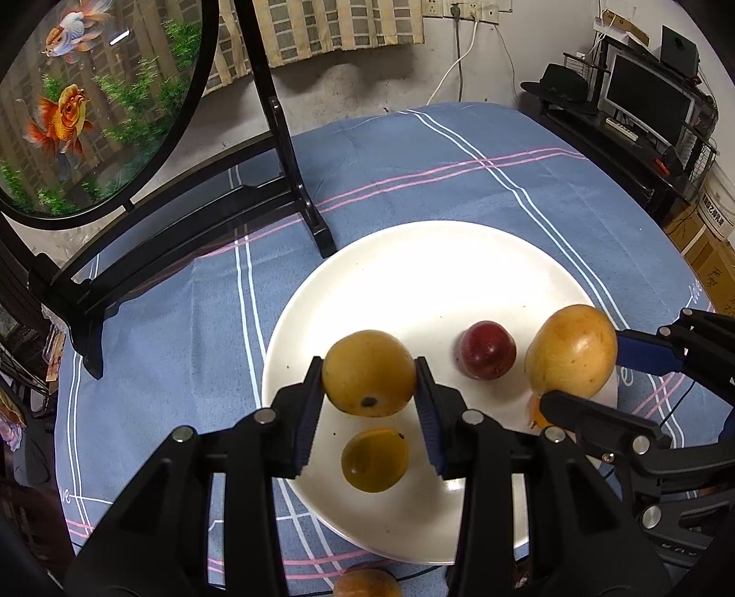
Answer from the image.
The round yellow-brown fruit seen at 368,373 is it farther from camera than the black stand seen at 285,152?

nope

Guess how far the blue checked tablecloth seen at 414,161 is from the lens.

approximately 32 cm

Tell me how far into the scene point 324,235 sits, measured from the camera.

approximately 27 cm

What is the distance between the camera and point 521,111?

approximately 95 cm

I'd like the distance from the camera to the yellow fruit seen at 375,459.

approximately 13 cm

